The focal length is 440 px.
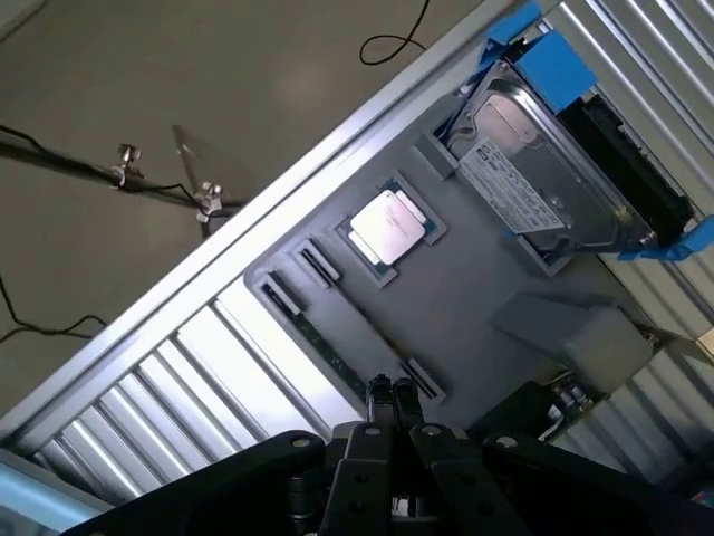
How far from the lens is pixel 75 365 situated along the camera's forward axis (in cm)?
33.1

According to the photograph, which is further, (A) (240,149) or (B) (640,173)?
(A) (240,149)

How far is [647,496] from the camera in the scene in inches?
3.19

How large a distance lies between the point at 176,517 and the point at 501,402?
0.853 feet

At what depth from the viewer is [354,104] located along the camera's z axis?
3.845 ft

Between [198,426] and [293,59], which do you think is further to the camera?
[293,59]

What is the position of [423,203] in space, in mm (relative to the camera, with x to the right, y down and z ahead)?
(47, -49, 309)

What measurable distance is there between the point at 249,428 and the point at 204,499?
0.269 metres

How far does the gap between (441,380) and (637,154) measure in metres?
0.201

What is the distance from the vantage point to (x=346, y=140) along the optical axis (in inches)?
12.76

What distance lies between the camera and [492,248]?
31.9 cm

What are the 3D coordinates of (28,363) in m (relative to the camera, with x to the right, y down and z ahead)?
(-0.912, 0.252, 1.208)

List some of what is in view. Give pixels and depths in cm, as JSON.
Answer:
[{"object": "grey parts tray", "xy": [469, 280], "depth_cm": 31.9}, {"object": "silver processor chip", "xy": [387, 229], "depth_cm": 30.6}, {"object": "ram", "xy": [326, 350], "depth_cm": 31.4}]

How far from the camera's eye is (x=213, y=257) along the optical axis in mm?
328

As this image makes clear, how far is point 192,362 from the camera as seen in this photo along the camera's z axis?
333 mm

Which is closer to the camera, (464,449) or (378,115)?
(464,449)

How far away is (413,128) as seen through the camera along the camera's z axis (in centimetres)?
31.8

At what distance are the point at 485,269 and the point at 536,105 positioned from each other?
0.161 metres
